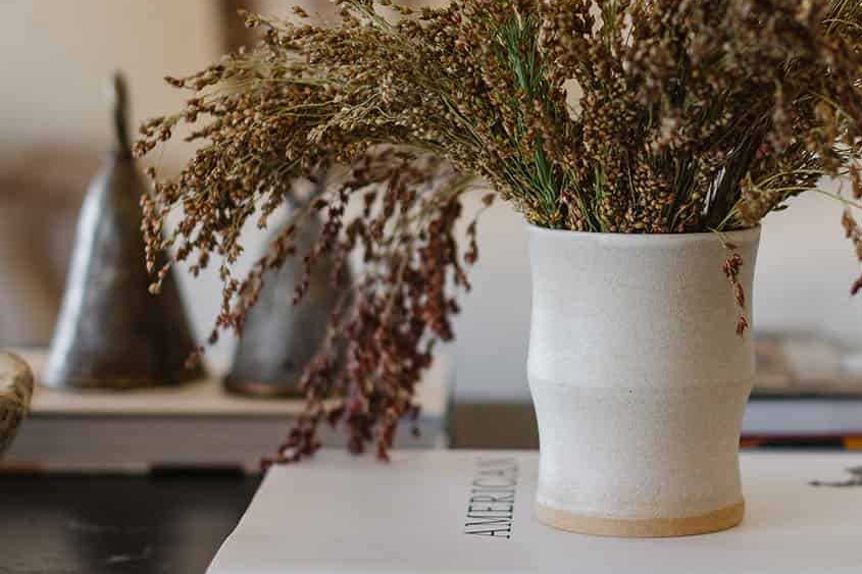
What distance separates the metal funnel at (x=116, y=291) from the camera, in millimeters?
around 1342mm
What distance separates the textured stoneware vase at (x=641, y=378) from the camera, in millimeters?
around 1072mm
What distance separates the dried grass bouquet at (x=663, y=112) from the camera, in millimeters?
around 1019mm
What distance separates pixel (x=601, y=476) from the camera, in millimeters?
around 1086mm
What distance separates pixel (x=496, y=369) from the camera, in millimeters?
around 1599mm
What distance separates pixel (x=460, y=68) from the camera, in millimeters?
around 1083mm
